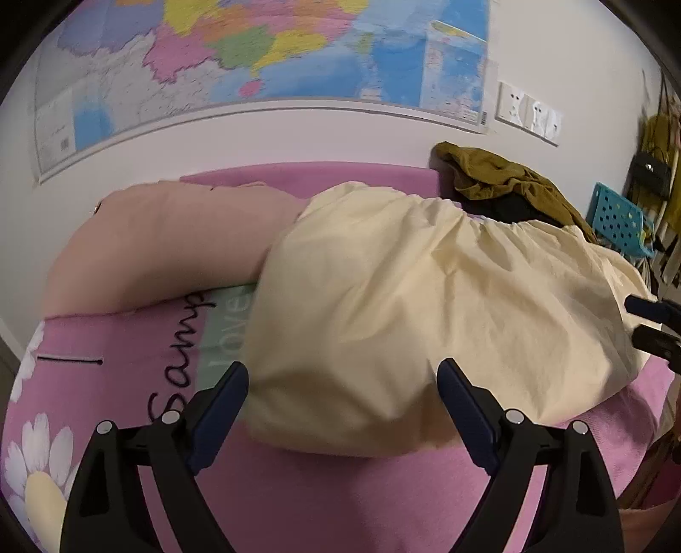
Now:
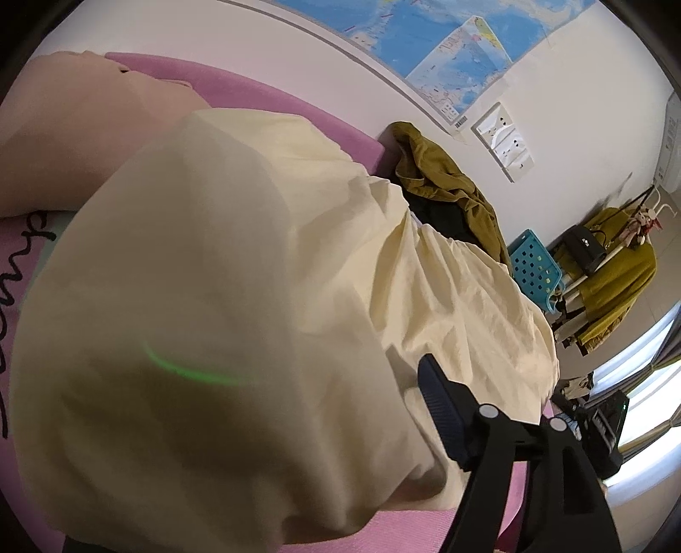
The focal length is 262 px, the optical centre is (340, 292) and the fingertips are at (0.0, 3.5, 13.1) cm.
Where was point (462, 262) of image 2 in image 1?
[527, 238]
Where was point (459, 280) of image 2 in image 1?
[526, 253]
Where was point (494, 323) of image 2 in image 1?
[567, 279]
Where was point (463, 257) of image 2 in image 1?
[527, 235]
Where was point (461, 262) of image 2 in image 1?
[525, 239]
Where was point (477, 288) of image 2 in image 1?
[544, 254]
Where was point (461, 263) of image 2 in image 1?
[526, 239]
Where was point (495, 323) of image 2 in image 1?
[568, 278]
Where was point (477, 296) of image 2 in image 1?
[545, 261]
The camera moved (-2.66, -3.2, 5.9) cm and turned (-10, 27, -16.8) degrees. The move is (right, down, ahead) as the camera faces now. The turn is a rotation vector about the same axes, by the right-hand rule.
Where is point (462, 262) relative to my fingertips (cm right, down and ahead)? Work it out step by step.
In image 1: (527, 238)
Lens distortion: too large to triangulate
Depth by eye ≈ 25.5 cm
Right of the camera ≈ 12.9 cm
Down from the camera ≈ -3.2 cm
From the fingertips = (right, down, depth) - fingertips = (12.9, -3.2, 25.5) - (0.0, 3.5, 13.1) = (12.9, -6.7, 12.4) cm
Between the fingers? no
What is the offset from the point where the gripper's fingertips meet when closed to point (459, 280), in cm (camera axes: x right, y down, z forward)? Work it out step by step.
In image 1: (526, 253)
Lens distortion: too large to triangulate
Depth by eye ≈ 22.6 cm
Right of the camera ≈ 11.1 cm
Down from the camera ≈ -1.1 cm
From the fingertips = (right, down, depth) - fingertips = (11.1, -1.1, 22.6) - (0.0, 3.5, 13.1) = (11.1, -4.6, 9.5) cm
Between the fingers? no
